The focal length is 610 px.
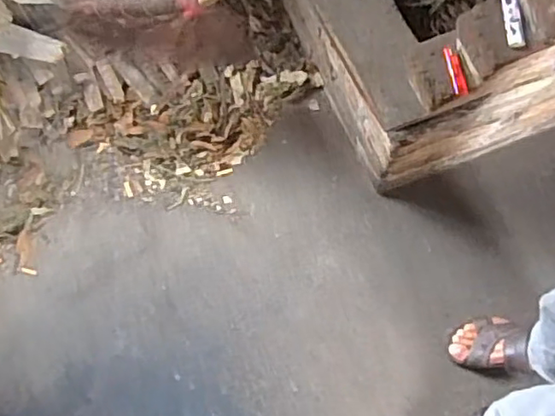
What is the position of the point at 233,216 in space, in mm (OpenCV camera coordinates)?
(-99, 17, 1358)

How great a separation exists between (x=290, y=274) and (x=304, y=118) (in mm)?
357

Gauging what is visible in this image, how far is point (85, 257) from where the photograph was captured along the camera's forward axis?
4.488 ft

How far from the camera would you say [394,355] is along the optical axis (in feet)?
4.24

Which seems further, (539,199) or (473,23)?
(539,199)

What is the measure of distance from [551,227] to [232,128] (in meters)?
0.74

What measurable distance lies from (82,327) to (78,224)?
9.18 inches

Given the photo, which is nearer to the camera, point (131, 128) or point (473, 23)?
point (473, 23)

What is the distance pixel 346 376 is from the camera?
128.2 cm

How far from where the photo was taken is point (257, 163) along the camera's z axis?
137.9 centimetres

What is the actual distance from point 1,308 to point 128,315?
0.28 metres

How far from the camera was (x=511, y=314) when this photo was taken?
131.5 cm

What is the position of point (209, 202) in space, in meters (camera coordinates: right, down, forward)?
(-0.153, -0.013, 1.364)

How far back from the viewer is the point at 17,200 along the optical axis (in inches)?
54.14

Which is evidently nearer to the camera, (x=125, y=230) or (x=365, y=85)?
(x=365, y=85)

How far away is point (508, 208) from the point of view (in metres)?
1.37

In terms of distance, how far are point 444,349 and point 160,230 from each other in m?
0.66

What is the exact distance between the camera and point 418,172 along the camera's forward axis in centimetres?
133.8

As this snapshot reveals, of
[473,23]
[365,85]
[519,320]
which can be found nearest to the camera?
[473,23]

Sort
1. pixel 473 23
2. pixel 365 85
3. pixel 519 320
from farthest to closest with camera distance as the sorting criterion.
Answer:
pixel 519 320 → pixel 365 85 → pixel 473 23

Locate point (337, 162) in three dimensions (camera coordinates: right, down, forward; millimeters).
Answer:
(134, -103, 1369)

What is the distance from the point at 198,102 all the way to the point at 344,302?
21.83 inches

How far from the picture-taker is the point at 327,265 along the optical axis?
1326 millimetres
